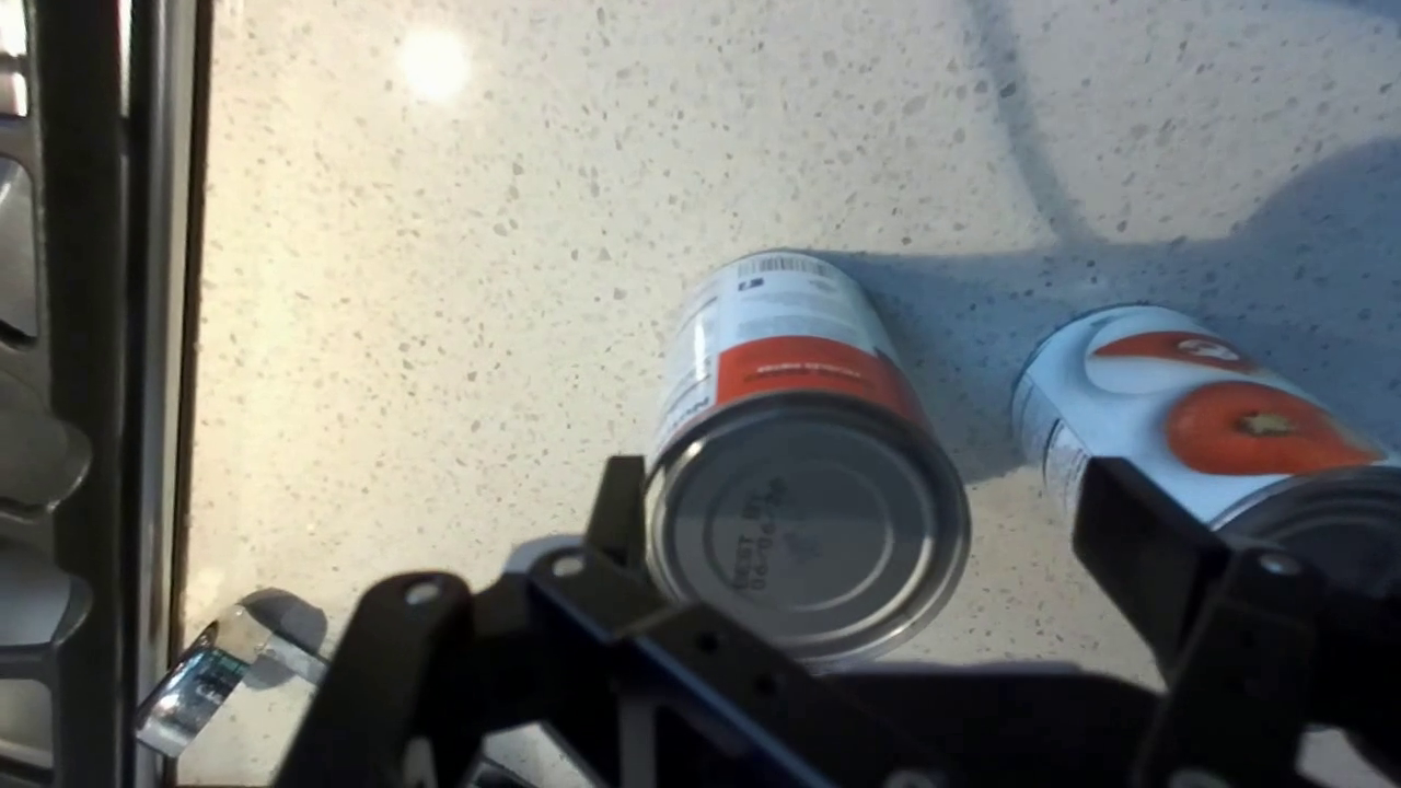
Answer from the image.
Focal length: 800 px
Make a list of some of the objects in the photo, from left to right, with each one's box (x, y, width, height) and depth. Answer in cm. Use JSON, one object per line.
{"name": "black gas stove", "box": [0, 0, 211, 788], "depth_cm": 22.3}
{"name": "shiny silver metal object", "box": [136, 604, 190, 154], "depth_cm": 28.7}
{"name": "tomato tin can", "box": [646, 251, 324, 418], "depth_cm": 16.8}
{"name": "tomato tin can", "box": [1012, 305, 389, 288], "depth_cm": 18.0}

